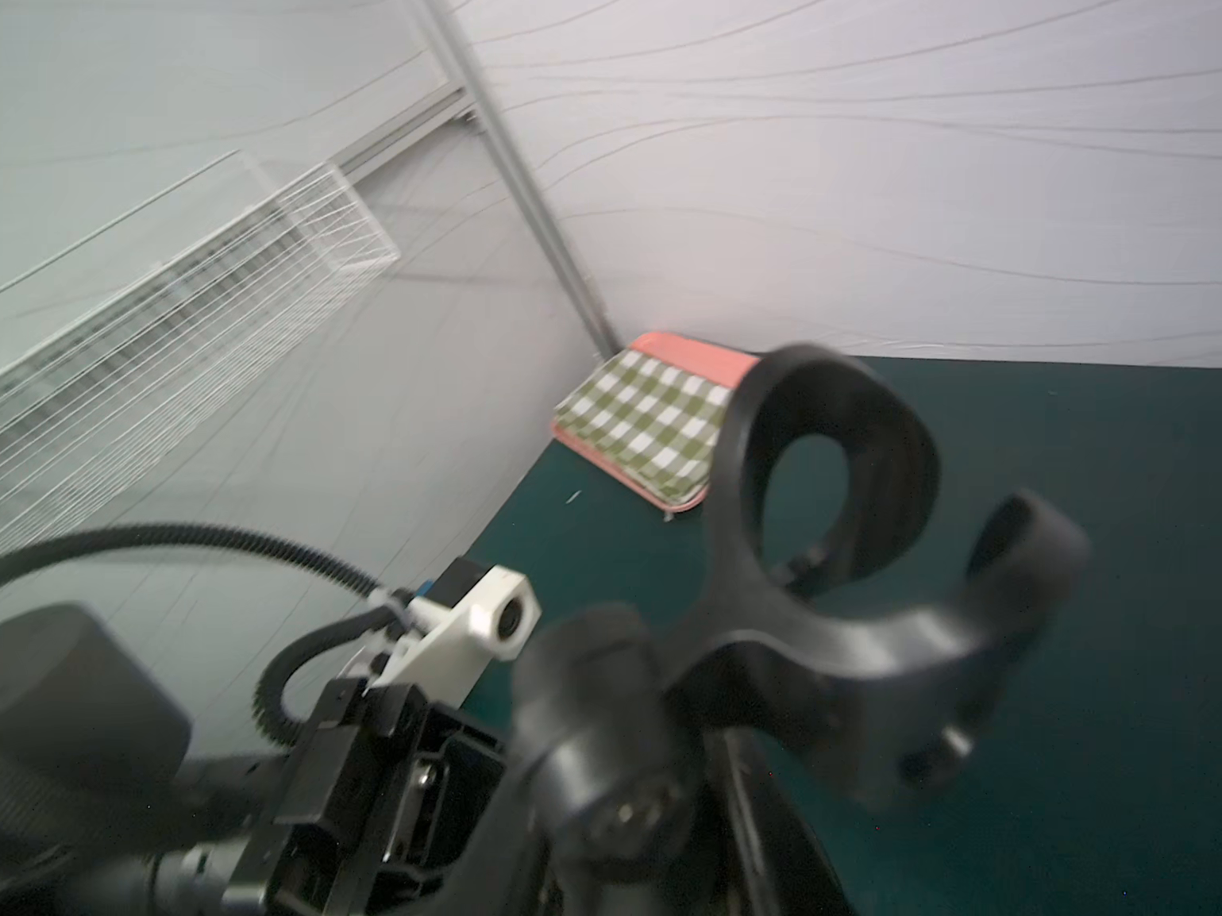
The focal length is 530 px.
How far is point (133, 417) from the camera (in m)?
0.470
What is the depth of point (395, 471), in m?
0.660
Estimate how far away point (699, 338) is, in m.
0.751
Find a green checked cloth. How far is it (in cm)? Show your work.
Pixel: (647, 412)
Endpoints: (617, 466), (685, 371)
Size in the image = √((685 − 617)² + (466 − 371)²) = 117 px
True size ≈ 15.1 cm
Distance = focal length × true size ÷ size in the image = 530 × 15.1 ÷ 117 = 68.4 cm
